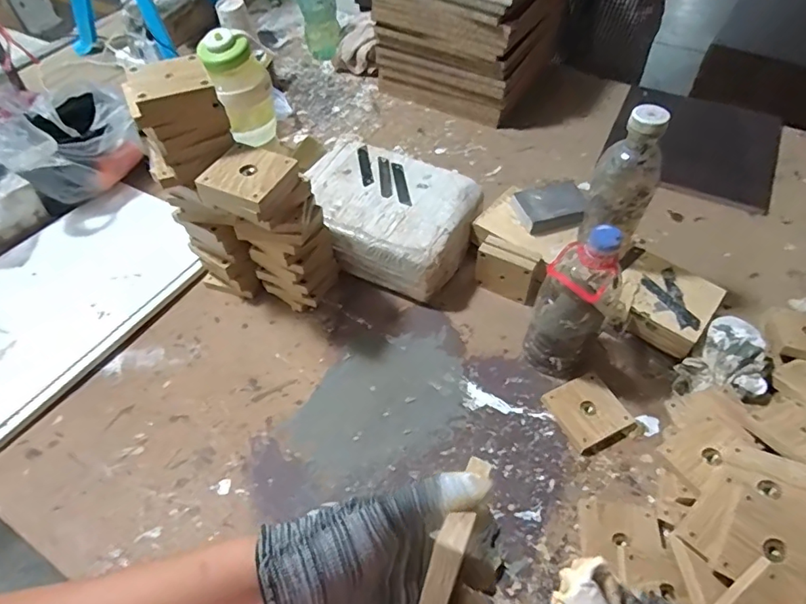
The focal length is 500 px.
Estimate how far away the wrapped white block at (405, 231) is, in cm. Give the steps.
Edges: (305, 175), (470, 232)
Actual span ~ 27.5 cm
Apparent span = sqrt((470 - 305)**2 + (232 - 175)**2) = 175 px
Distance = focal length * actual span / apparent span = 500 * 27.5 / 175 = 78.6 cm
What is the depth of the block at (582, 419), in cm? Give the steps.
Edges: (567, 381), (611, 443)
Actual span ~ 9.6 cm
Apparent span = sqrt((611 - 567)**2 + (443 - 381)**2) = 76 px
Distance = focal length * actual span / apparent span = 500 * 9.6 / 76 = 63.2 cm
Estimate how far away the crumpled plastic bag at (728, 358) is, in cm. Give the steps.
Edges: (673, 368), (772, 367)
Actual span ~ 12.6 cm
Apparent span = sqrt((772 - 673)**2 + (368 - 367)**2) = 99 px
Distance = focal length * actual span / apparent span = 500 * 12.6 / 99 = 63.6 cm
